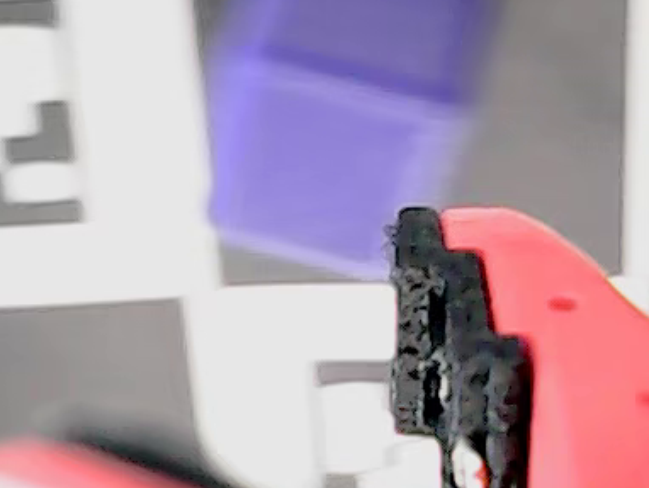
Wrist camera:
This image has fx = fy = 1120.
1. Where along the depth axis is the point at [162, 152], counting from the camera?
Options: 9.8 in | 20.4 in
9.8 in
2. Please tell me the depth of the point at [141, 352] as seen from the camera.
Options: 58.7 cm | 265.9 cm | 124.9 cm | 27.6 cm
27.6 cm
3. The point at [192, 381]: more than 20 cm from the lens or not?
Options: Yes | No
Yes
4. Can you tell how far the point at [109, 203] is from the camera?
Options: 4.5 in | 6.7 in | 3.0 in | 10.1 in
10.1 in
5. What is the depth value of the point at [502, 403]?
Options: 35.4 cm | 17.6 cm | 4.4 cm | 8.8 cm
8.8 cm
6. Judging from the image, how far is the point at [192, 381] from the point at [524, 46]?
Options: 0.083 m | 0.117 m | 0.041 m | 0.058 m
0.117 m
